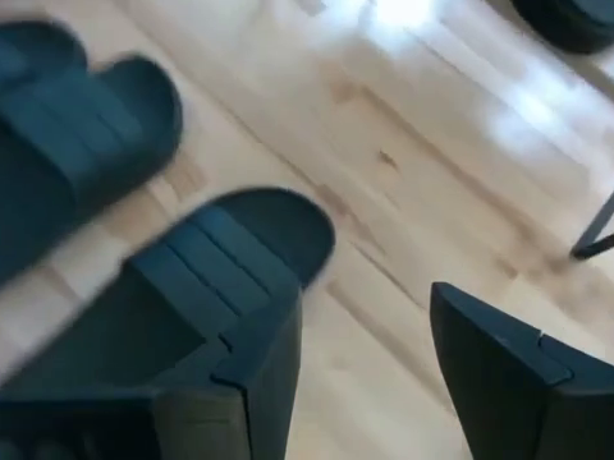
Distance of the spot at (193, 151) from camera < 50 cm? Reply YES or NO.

YES

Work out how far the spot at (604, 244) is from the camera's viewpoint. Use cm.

approximately 32.9 cm

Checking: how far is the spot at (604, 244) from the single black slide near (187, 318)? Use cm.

approximately 33.2 cm

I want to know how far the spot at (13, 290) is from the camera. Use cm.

approximately 31.5 cm

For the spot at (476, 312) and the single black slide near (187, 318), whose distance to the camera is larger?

the single black slide near (187, 318)

